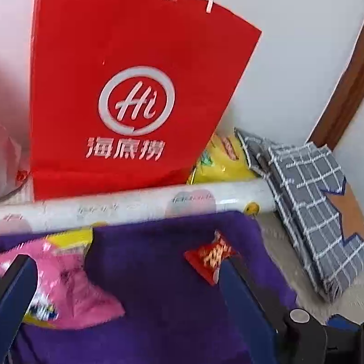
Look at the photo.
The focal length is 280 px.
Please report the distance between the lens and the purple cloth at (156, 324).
275 mm
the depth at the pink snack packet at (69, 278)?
225 mm
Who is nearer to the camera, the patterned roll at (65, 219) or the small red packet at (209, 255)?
the patterned roll
